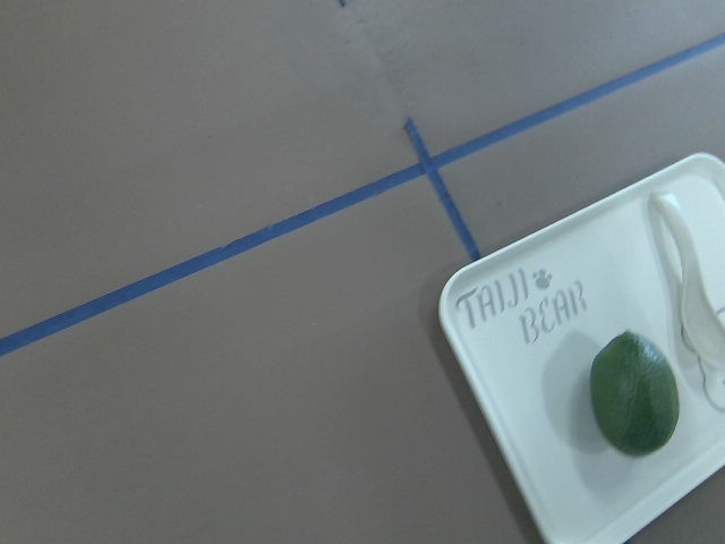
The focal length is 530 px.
Of the spoon at <690, 302> and the spot at <267, 339>, the one nearer the lens is the spot at <267, 339>.
The picture puts the spot at <335, 53> at a depth of 410 mm.
The camera is separated from the spot at <25, 87> by 351 mm.
The estimated distance from the spoon at <690, 302> to the spot at <25, 87> is 521 mm.
From the lens, the spot at <492, 253> is about 407 mm away.
Looking through the camera, the spot at <502, 432> is about 379 mm away.
Taking depth into account, the spot at <267, 339> and the spot at <492, 253> are 182 mm apart.
